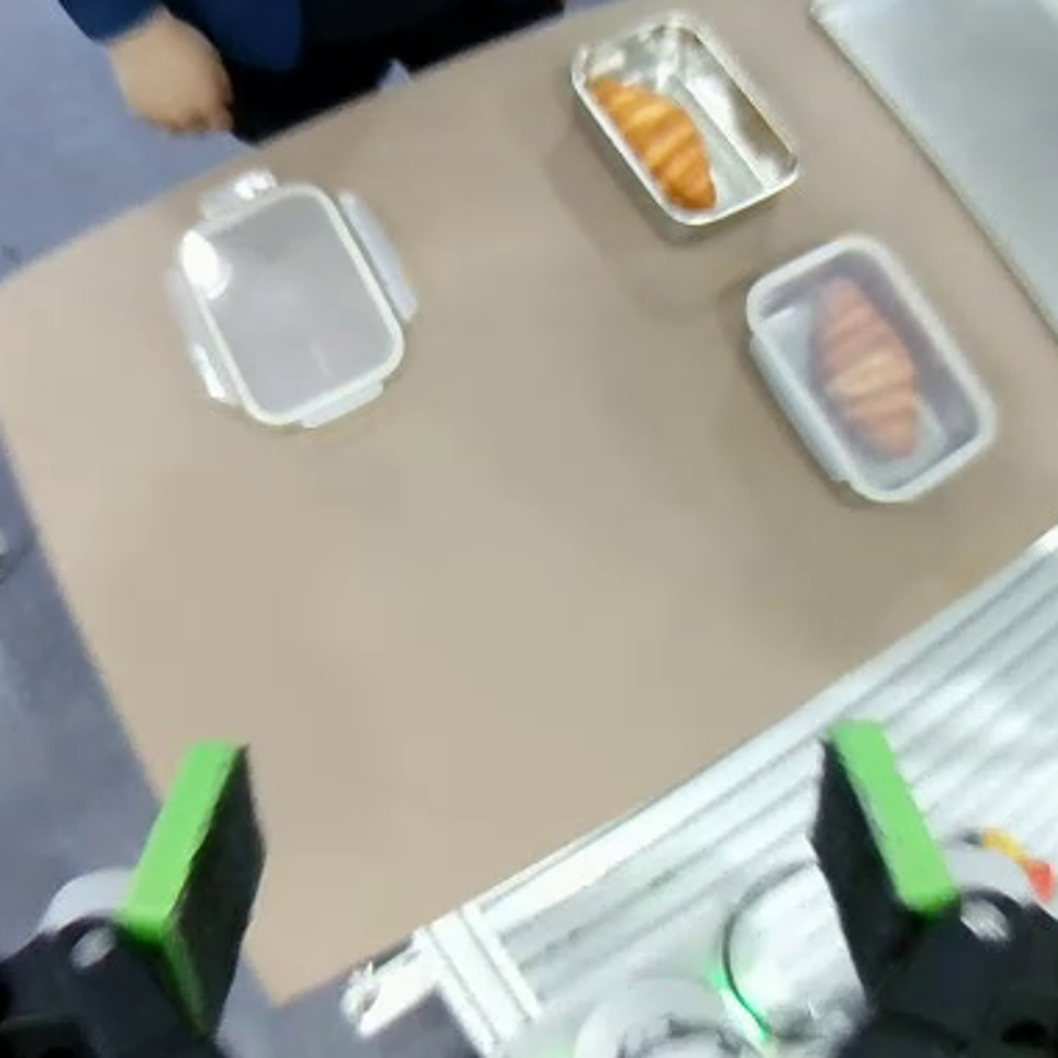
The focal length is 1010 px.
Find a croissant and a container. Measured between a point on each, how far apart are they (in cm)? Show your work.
Croissant: pixel (653, 123), depth ≈ 76.1 cm
Container: pixel (790, 295), depth ≈ 74.7 cm
Gap across the image ≈ 17.3 cm
Depth gap = 76.1 - 74.7 = 1.4 cm
Distance = sqrt(gap across the image^2 + depth gap^2) = sqrt(17.3^2 + 1.4^2) = 17.4 cm
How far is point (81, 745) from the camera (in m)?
1.517
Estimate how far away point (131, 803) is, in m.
1.499
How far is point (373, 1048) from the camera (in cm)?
138.8
